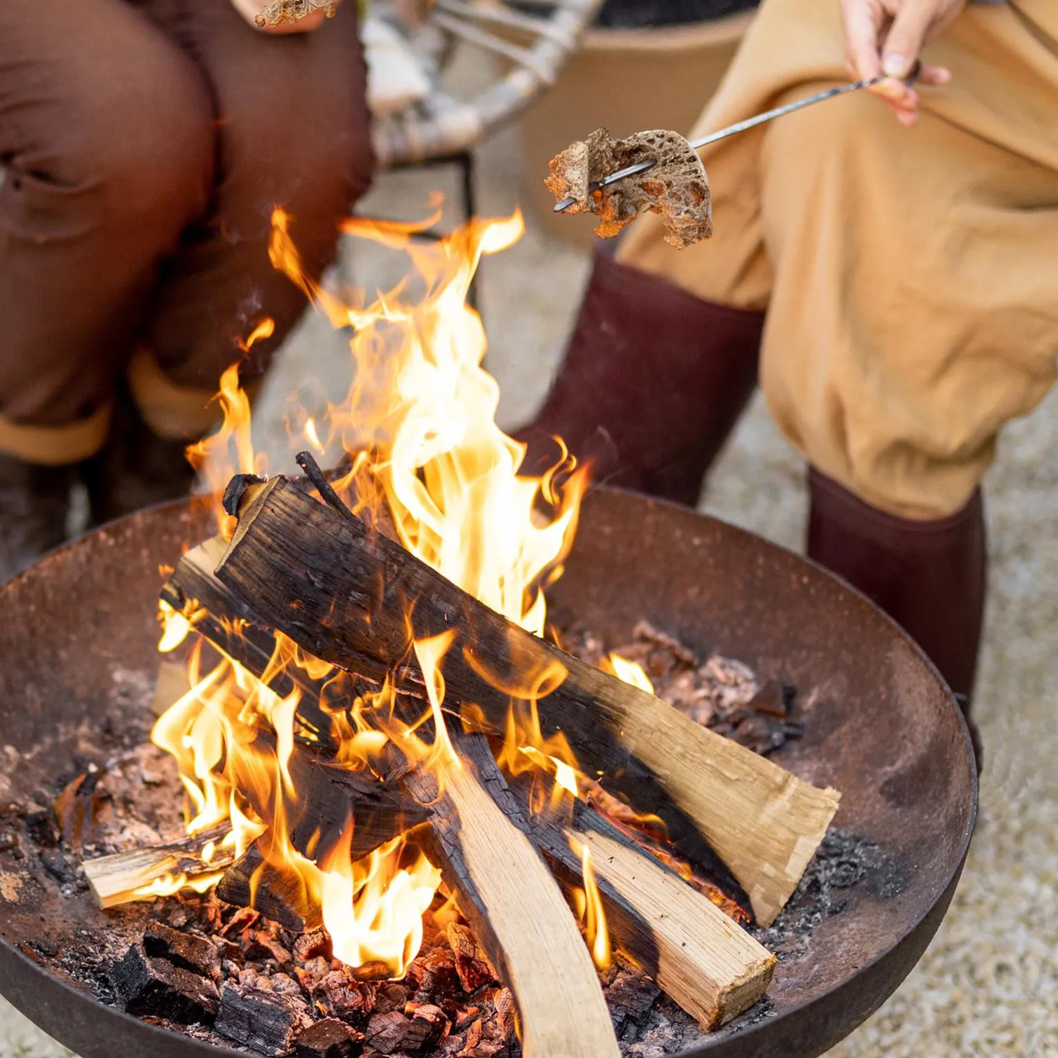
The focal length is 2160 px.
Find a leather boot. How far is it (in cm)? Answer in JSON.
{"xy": [648, 383], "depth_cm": 165.0}
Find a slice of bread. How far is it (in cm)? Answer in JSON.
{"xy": [641, 189], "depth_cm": 130.4}
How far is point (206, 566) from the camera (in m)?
1.34
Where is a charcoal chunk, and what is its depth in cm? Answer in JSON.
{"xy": [162, 990], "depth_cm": 126.0}
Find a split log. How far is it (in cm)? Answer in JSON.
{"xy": [485, 664], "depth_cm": 132.9}
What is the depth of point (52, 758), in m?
1.46
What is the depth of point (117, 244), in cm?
159.8
